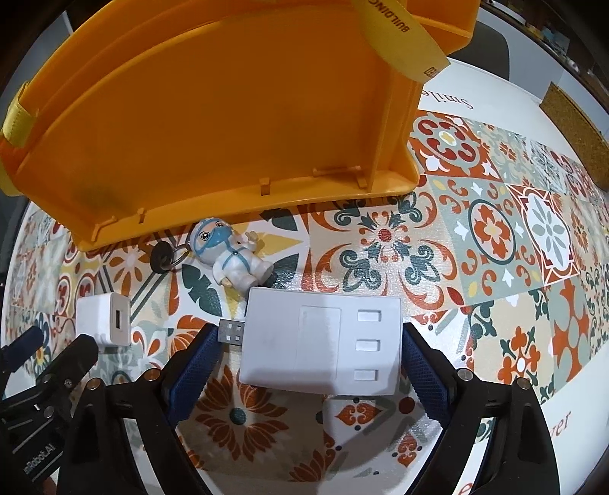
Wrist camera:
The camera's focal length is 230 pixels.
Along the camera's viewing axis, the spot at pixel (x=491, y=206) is 14.4 centimeters out.
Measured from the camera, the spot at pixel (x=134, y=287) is 13.6 centimeters away.
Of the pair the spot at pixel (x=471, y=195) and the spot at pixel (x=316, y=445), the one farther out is the spot at pixel (x=471, y=195).
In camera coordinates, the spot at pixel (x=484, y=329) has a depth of 11.2 centimeters.
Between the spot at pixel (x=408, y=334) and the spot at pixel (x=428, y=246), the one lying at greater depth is the spot at pixel (x=428, y=246).
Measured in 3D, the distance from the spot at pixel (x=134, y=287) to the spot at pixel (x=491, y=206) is 28.2 centimeters.
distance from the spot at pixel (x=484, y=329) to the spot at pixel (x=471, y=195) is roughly 10.3 centimeters
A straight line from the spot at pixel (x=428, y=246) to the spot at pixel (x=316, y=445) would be 13.4 centimeters long.
